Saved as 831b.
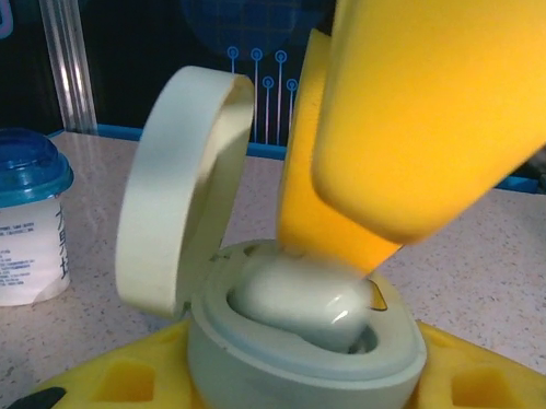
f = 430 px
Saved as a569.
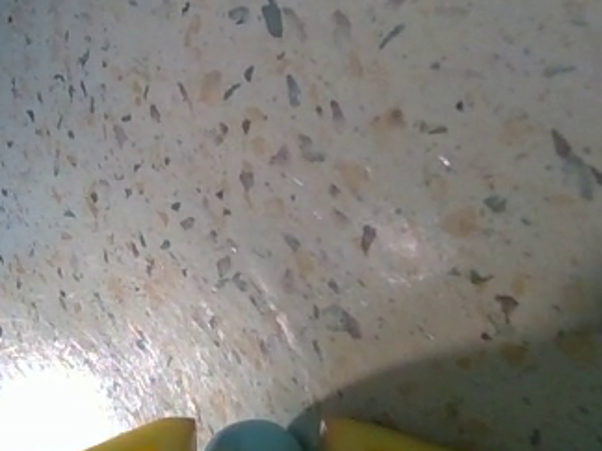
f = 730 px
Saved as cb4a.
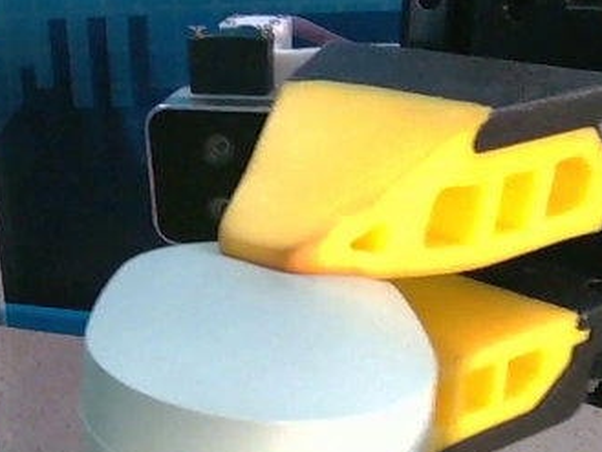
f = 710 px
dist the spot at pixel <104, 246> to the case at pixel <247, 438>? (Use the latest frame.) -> ~69.4 centimeters
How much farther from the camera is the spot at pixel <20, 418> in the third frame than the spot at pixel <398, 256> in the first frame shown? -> 13.9 centimeters
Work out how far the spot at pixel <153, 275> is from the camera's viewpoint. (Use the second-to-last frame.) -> ~11.6 centimeters
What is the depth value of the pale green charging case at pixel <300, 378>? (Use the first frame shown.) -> ~5.4 centimeters
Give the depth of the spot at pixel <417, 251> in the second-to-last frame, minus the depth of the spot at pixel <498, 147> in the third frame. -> -2.2 centimeters
